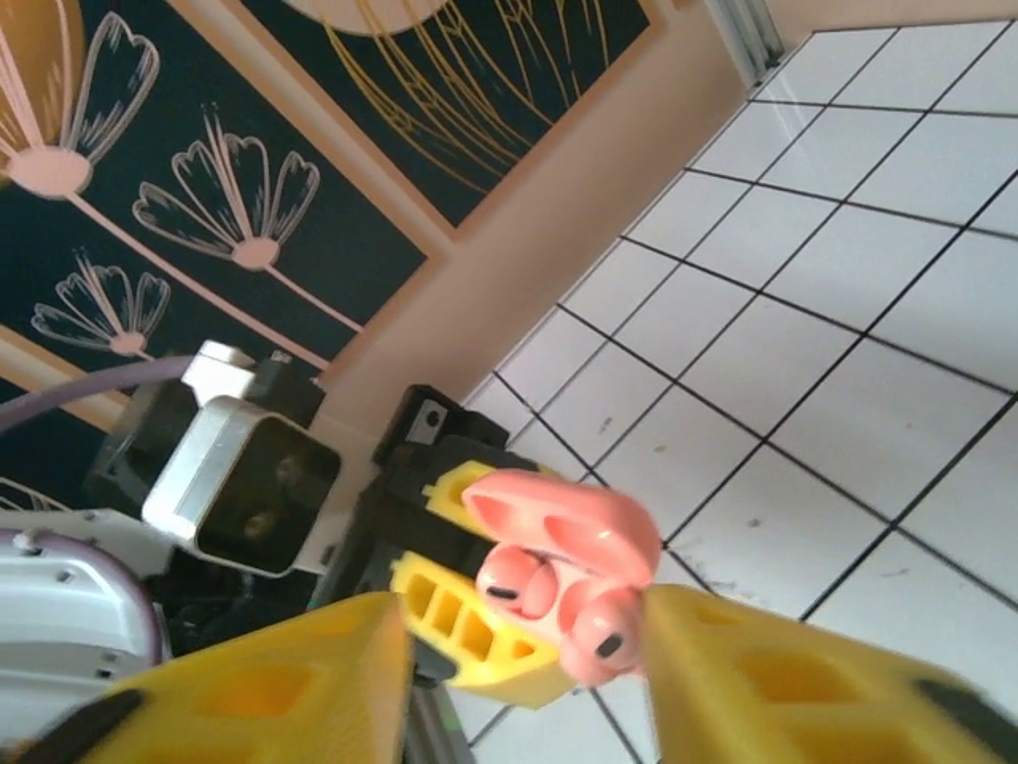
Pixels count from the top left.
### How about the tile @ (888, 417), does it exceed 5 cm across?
Yes

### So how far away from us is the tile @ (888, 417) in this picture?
38.8 cm

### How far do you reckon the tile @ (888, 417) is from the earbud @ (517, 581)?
32.9 cm

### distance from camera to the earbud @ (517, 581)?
15.8 cm

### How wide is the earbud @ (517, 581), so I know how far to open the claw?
2.0 cm

